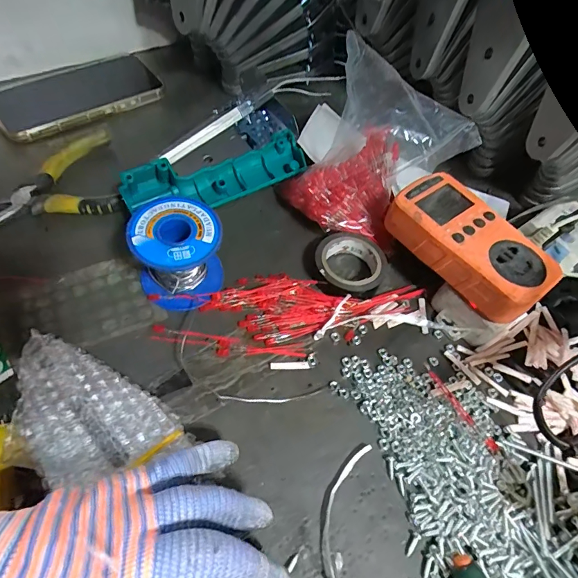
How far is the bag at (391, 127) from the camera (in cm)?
33.6
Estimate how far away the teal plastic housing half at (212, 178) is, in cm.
35.3
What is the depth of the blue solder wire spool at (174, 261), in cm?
29.6
